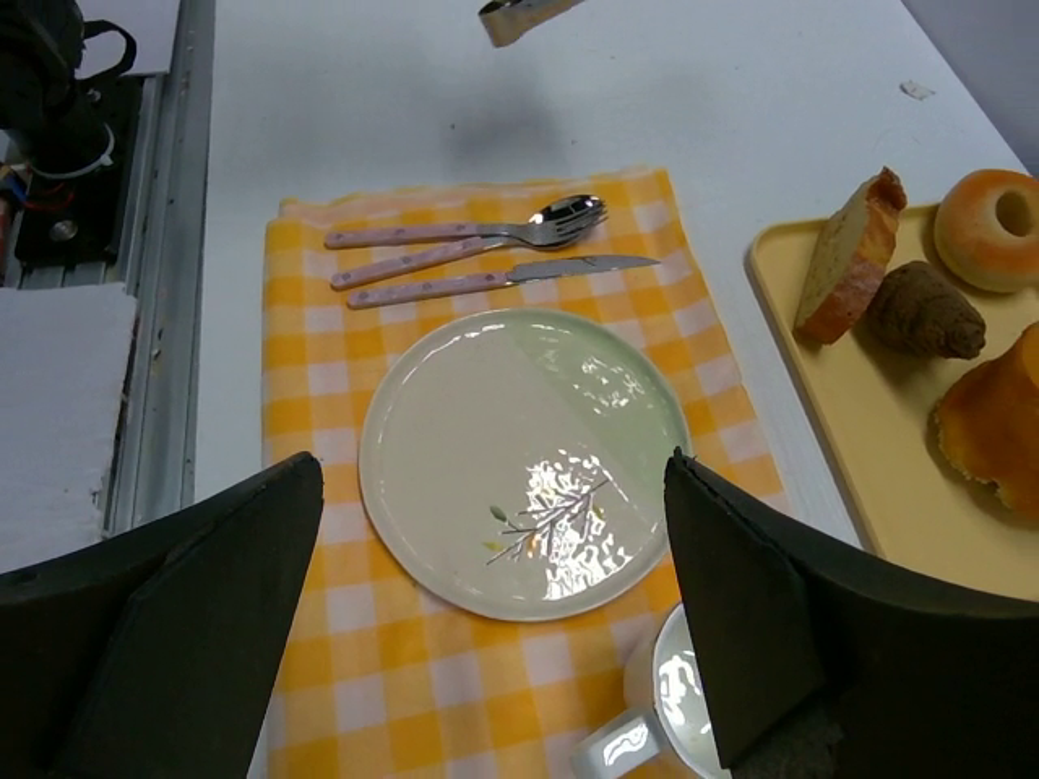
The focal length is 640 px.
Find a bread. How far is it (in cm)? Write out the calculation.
Location: (853, 252)
Edge pixels: (818, 340), (885, 168)
Span in pixels = √((885 - 818)² + (340 - 168)²) = 185 px
Physical span ≈ 12.1 cm
Depth = focal length · physical span / span in pixels = 640 · 12.1 / 185 = 41.9 cm
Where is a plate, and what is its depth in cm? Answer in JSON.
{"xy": [521, 434], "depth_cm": 41.3}
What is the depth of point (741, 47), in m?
0.615
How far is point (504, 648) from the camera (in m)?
0.354
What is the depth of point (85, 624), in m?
0.068
